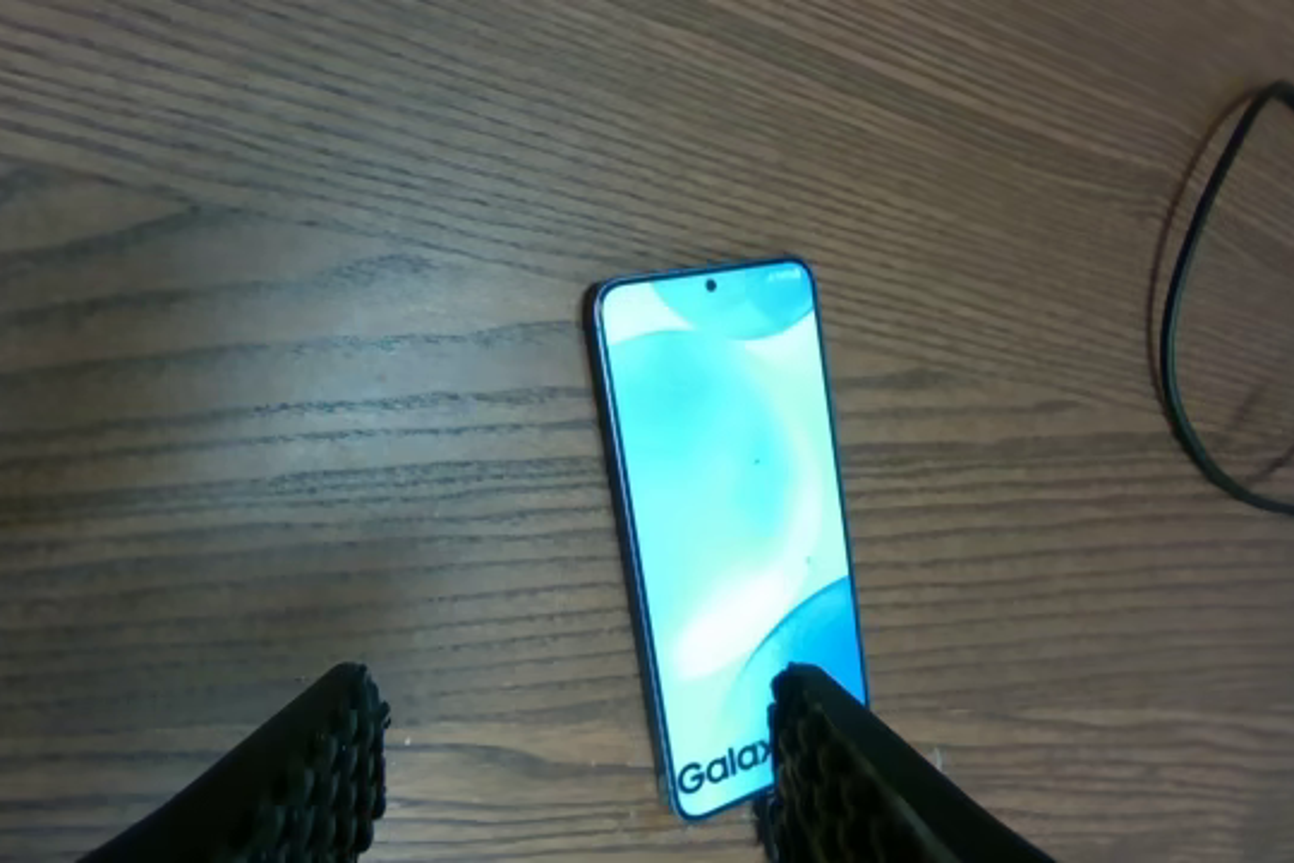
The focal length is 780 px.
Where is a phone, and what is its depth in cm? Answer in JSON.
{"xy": [710, 375], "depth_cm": 22.5}
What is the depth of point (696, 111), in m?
0.233
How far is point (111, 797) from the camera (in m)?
0.175
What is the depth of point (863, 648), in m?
0.252
